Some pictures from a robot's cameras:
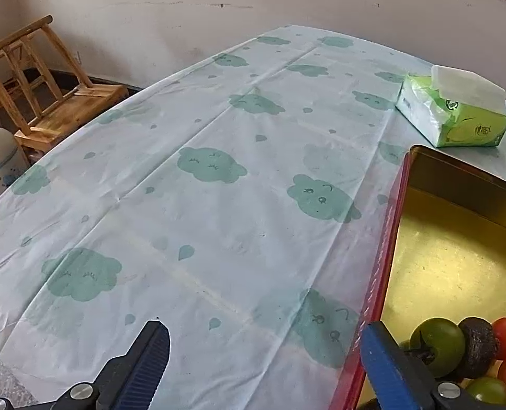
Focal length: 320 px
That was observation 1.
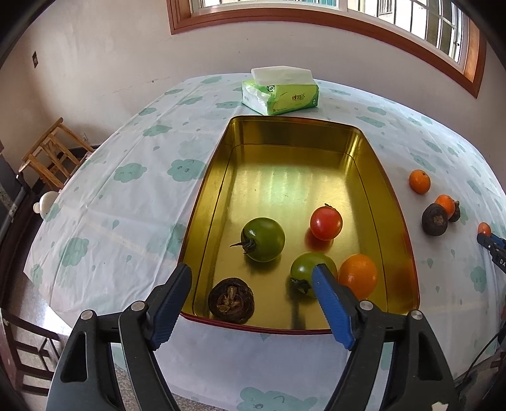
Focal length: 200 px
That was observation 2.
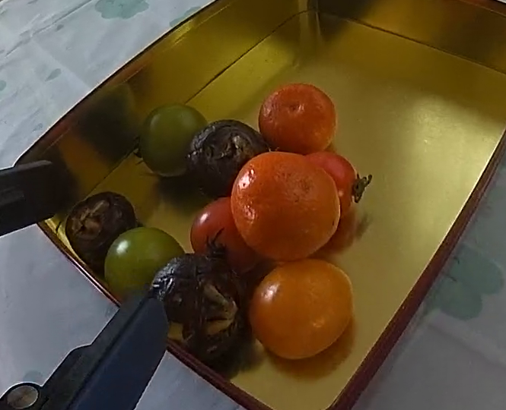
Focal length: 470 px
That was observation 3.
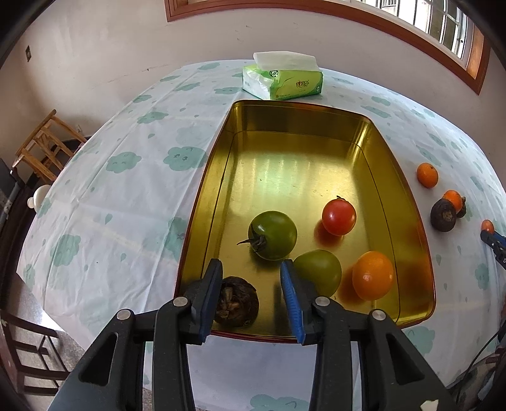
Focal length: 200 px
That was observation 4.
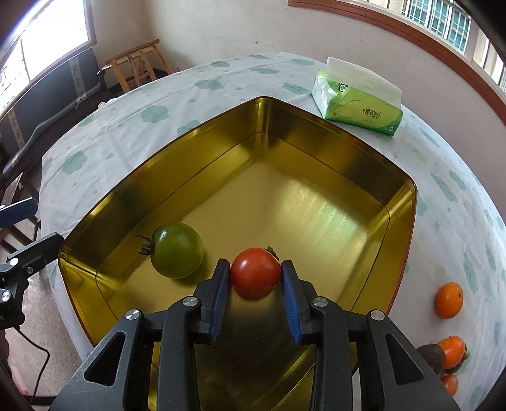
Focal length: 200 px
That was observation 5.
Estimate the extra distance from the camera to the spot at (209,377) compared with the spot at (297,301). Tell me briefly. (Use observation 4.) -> About 0.026 meters further away.
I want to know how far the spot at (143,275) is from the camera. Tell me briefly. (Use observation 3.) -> 0.177 meters.
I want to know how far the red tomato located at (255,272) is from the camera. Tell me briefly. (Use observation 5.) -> 0.102 meters, roughly.
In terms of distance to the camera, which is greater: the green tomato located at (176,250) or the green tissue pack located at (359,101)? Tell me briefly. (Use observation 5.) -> Looks like the green tissue pack.
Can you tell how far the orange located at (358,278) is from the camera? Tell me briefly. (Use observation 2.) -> Approximately 0.127 meters.
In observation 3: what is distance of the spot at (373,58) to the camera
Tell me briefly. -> 0.273 meters, roughly.
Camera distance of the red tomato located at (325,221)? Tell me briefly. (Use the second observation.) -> 0.162 meters or so.
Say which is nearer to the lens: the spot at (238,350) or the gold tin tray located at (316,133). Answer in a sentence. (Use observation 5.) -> The spot at (238,350) is nearer the lens.
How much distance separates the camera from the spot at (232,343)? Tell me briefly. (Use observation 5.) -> Around 0.108 meters.
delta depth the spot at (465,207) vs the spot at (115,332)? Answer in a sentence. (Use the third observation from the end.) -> The gap is 0.053 meters.
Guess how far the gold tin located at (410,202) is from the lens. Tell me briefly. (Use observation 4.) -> Maybe 0.127 meters.
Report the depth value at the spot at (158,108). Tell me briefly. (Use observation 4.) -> About 0.314 meters.
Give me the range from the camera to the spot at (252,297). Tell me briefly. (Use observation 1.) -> Estimated at 0.205 meters.
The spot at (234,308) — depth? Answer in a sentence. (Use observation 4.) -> That's 0.115 meters.
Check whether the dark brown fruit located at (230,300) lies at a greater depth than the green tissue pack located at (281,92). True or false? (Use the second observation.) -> false
